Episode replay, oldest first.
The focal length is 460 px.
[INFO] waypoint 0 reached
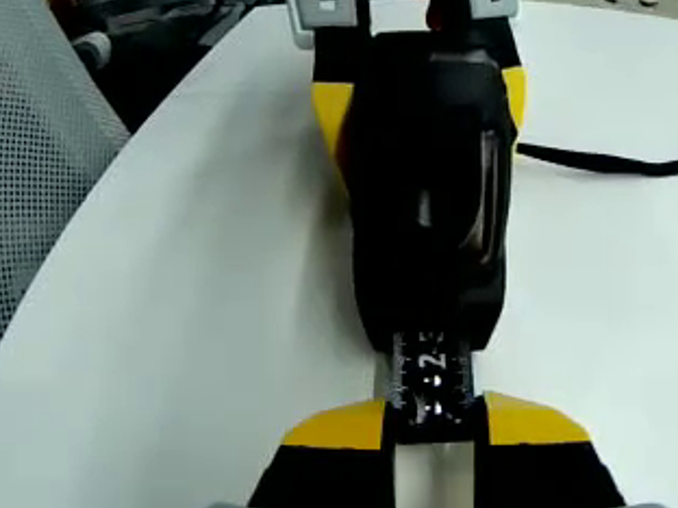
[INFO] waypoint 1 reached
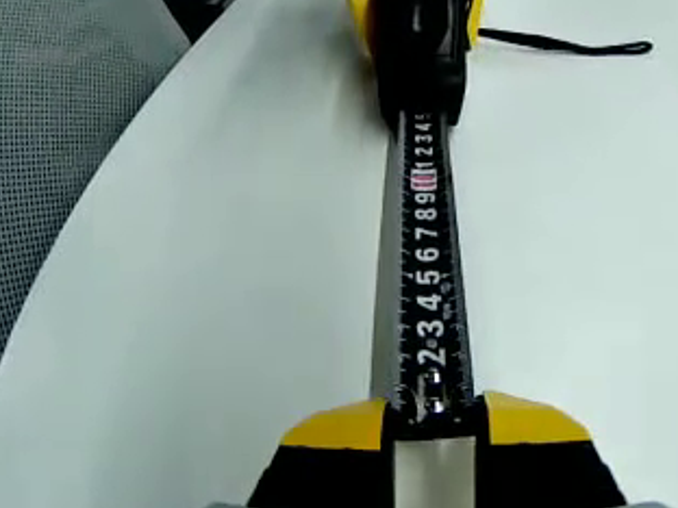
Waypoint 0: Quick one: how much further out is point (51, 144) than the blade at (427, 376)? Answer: ~11.4cm.
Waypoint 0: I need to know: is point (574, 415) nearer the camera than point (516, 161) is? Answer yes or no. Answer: Yes.
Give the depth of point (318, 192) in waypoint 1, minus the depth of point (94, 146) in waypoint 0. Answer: -5.0cm.
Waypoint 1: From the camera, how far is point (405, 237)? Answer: ~16.5cm.
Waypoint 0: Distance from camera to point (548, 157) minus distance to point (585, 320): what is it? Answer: ~5.9cm.
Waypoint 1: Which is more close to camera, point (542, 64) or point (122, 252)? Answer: Point (122, 252).
